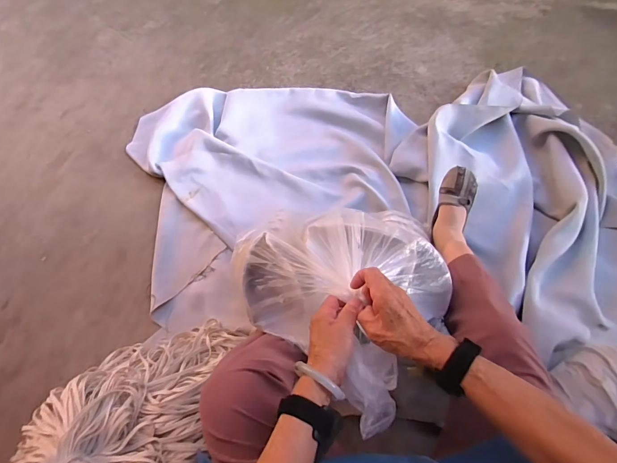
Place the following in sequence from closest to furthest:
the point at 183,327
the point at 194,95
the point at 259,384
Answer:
the point at 259,384 → the point at 183,327 → the point at 194,95

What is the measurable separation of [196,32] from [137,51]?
25.4 centimetres

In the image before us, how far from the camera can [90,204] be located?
1.060 m

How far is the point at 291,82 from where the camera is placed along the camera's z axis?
1.291 m

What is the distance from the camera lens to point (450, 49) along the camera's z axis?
4.450 feet

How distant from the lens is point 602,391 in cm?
65.7

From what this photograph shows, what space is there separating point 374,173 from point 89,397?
0.858 m

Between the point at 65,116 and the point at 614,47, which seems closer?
the point at 65,116

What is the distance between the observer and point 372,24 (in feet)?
4.738

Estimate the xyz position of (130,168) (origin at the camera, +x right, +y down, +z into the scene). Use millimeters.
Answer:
(-561, -198, 1113)

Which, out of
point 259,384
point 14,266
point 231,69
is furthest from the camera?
point 231,69

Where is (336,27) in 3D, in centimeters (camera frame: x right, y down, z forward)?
(11.7, -84.0, 144.7)

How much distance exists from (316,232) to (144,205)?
647 mm

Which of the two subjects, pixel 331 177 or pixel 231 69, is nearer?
pixel 331 177

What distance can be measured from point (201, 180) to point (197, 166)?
4.7 cm

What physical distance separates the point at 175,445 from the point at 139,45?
1.455m

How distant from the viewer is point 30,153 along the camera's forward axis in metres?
1.202

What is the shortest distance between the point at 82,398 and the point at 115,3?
1.685 metres

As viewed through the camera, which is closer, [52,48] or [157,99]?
[157,99]

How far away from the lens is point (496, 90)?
1.143m

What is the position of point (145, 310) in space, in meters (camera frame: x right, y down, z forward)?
(-0.427, 0.208, 0.929)

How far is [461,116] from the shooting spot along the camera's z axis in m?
1.075

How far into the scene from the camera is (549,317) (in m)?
0.825
